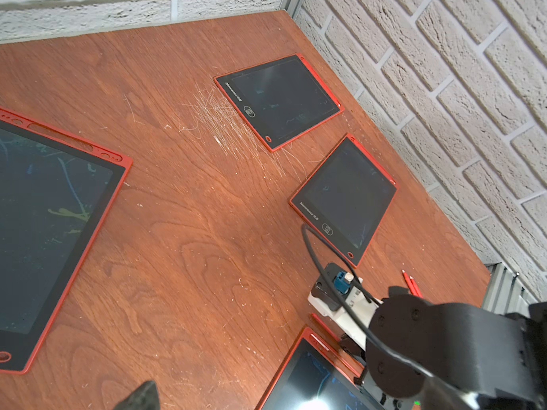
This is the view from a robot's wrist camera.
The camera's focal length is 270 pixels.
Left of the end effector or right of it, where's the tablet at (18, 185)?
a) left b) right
a
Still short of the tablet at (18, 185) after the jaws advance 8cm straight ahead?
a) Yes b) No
a
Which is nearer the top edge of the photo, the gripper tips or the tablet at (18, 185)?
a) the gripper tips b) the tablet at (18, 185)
b
